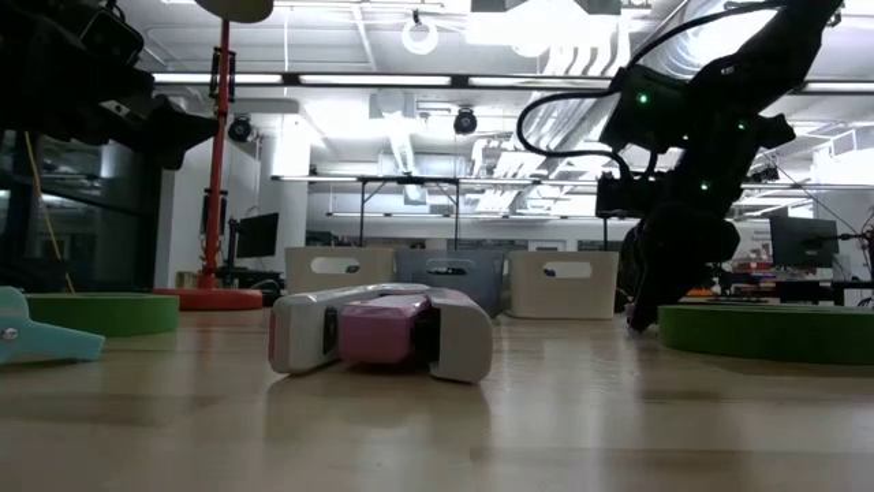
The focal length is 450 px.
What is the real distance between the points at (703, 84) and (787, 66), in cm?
6.2
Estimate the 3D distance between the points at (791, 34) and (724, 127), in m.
0.094
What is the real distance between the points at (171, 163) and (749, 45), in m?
0.532
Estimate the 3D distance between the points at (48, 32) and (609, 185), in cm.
44.2
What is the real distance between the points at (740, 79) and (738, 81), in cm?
0.2
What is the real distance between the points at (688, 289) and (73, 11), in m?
0.550
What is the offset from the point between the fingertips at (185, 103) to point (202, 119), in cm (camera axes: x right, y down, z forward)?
-0.6, 0.2, 3.8
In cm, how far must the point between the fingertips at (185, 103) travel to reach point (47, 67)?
8.5
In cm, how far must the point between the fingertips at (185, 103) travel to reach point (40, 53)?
8.9
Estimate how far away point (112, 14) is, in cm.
37.5
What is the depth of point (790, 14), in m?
0.391
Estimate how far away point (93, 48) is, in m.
0.375
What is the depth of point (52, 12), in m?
0.395
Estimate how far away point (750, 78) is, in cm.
37.2
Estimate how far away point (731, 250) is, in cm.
31.7
